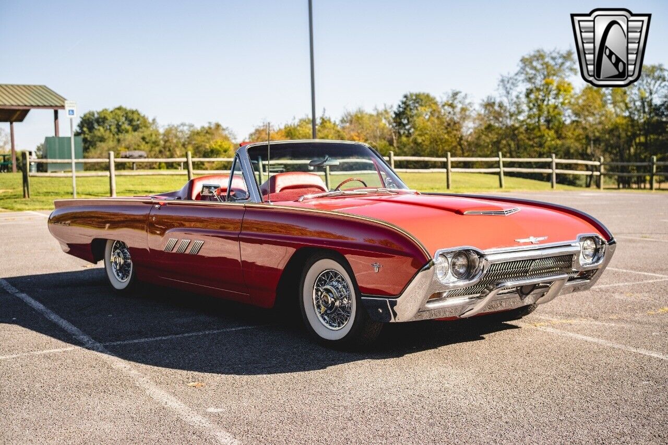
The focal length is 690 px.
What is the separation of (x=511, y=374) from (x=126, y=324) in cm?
293

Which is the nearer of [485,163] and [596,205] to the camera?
[596,205]

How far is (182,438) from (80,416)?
63cm

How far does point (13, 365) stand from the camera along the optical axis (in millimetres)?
4184

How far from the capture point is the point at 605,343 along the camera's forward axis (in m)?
4.53

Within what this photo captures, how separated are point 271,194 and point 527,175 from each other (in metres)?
41.2

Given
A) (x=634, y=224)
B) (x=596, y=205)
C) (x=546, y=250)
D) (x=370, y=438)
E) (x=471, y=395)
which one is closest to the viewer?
(x=370, y=438)

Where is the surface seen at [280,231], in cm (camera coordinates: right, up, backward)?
(-35, -6, -456)

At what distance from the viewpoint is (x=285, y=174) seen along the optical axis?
5.31 m

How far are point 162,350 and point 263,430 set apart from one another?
163 cm

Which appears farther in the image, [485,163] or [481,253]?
[485,163]

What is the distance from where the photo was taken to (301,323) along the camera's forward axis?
5.25m

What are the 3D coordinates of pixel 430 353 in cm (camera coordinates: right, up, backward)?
(61, -82, -434)

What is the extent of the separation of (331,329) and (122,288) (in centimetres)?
279

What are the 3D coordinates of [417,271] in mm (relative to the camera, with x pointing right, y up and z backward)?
(455, -268, -3791)

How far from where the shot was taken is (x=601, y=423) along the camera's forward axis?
3104 millimetres

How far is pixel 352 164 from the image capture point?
562cm

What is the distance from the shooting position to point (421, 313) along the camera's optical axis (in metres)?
3.92

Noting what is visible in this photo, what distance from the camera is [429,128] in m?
54.5

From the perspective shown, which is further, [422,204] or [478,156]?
[478,156]

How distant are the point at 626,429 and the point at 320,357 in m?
1.85

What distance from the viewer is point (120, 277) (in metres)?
6.46

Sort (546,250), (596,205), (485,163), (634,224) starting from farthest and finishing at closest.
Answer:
(485,163), (596,205), (634,224), (546,250)
